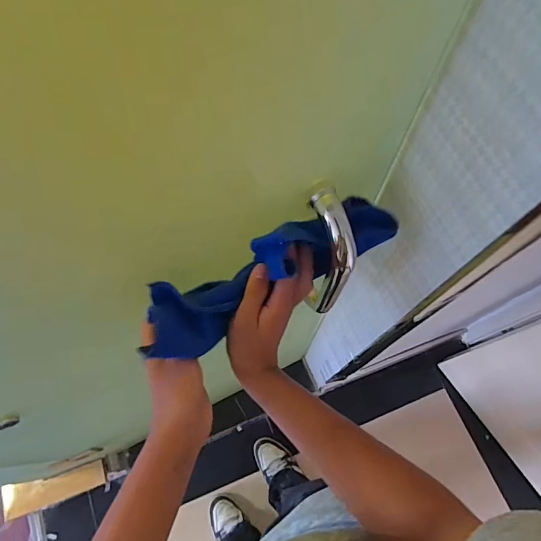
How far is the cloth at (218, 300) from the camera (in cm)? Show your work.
Opposite edges: (151, 325), (399, 226)
True size ≈ 26.5 cm
Apparent size = √((399 - 151)² + (325 - 226)²) = 267 px
Focal length ≈ 410 px
Depth = focal length × true size / apparent size = 410 × 26.5 / 267 = 40.7 cm
